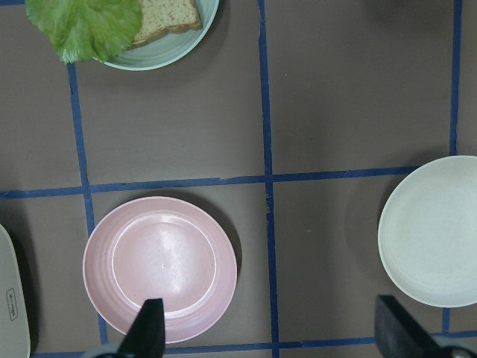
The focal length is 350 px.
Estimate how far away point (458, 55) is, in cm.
43.9
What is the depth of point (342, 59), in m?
0.440
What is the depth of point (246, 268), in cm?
48.1
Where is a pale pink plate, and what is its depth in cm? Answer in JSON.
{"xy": [160, 269], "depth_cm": 47.8}
